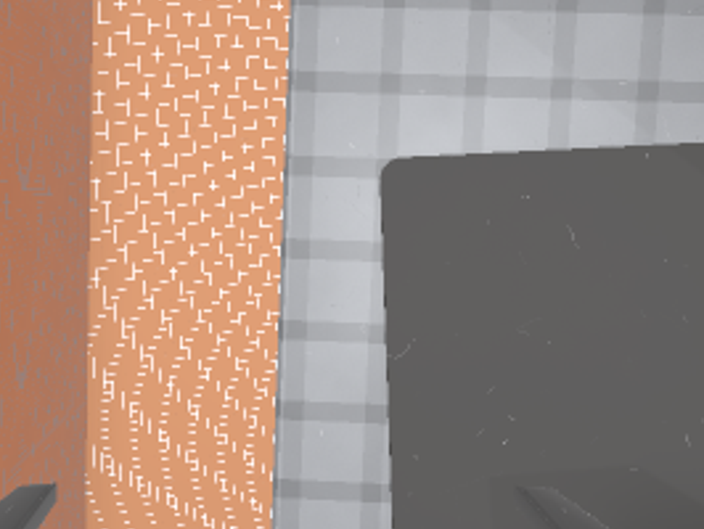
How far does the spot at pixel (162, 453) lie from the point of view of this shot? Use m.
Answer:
Approx. 1.189 metres
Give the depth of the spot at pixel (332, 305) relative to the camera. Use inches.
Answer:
Approx. 11.2 inches
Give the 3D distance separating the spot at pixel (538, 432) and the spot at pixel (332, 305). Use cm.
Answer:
Approx. 9.7 centimetres
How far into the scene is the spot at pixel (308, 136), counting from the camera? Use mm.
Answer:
Approx. 276 millimetres
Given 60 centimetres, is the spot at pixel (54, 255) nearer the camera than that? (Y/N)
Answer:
N
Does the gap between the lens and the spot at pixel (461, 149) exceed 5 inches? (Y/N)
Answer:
Y
